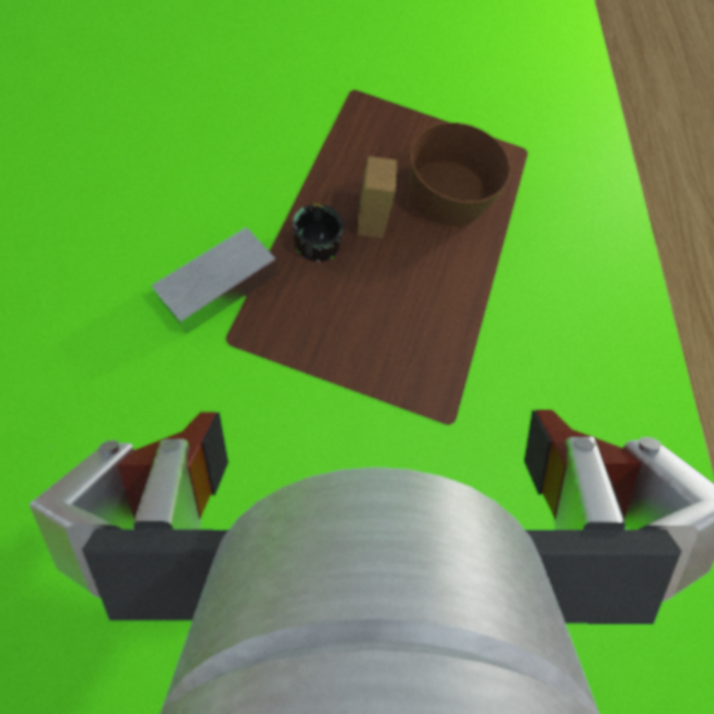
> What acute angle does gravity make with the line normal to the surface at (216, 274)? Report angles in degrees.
0
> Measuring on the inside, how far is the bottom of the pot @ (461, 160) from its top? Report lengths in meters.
0.04
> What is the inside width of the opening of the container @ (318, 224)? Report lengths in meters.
0.04
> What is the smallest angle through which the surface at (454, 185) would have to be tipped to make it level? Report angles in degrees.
0
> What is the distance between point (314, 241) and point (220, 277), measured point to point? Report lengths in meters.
0.10
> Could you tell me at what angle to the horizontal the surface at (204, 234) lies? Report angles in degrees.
0
